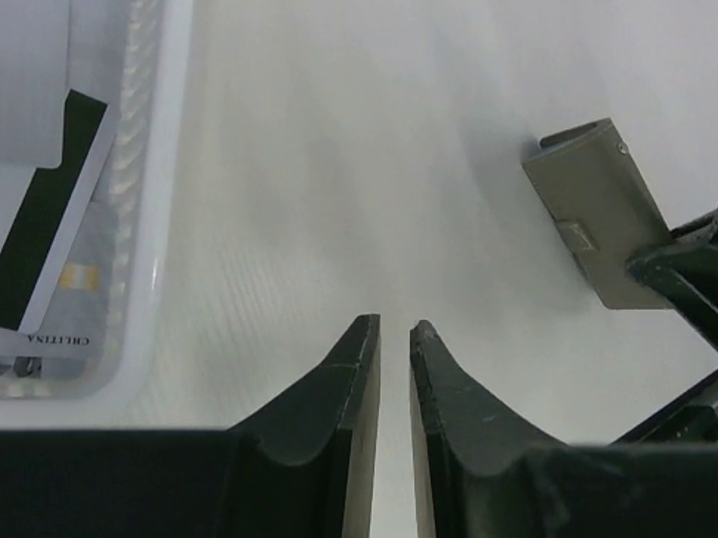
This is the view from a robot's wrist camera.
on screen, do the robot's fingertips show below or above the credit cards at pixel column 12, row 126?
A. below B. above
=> A
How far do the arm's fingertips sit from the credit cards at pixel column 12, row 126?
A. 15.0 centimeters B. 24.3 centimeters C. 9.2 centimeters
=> A
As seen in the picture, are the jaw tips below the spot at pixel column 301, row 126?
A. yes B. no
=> A
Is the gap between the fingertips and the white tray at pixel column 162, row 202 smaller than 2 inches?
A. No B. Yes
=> A
